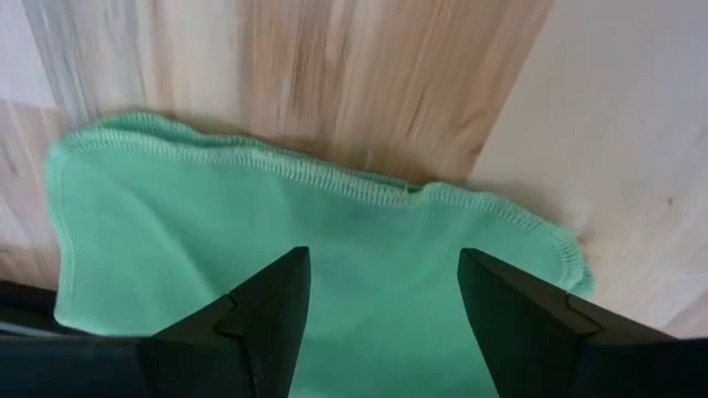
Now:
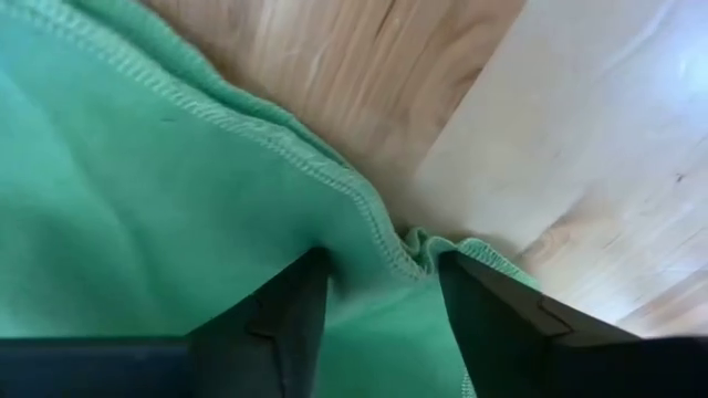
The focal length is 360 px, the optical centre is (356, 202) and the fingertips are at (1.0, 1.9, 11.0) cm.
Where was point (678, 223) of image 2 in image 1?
[683, 237]
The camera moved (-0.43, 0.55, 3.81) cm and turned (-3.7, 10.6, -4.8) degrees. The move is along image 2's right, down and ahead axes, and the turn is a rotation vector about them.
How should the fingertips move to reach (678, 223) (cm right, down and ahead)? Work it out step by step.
Same point in image 1: (683, 237)
Lens distortion: small
With the camera's turn undone = (683, 237) rotated by (3.7, -10.6, 4.8) degrees = (574, 232)
Disparity in x = 574 - 678 = -104 px
Pixels from centre = 574 - 356 = 218 px
Depth = (focal length * move right - pixels from centre * move ahead) / disparity = (360 * (-0.43) - 218 * 3.81) / (-104) = (-154.8 - 830.58) / (-104) = -985.38 / (-104) = 9.5 cm
Right of the camera = (x - centre x) * depth / focal length = (678 - 356) * 9.5 / 360 = 8.5 cm
Down from the camera = (y - centre y) * depth / focal length = (223 - 202) * 9.5 / 360 = 0.6 cm
From the fingertips = (right, down, depth) - fingertips = (8.5, 0.6, 9.5) - (1.0, 1.9, 11.0) = (7.5, -1.3, -1.5) cm
Between the fingers? no
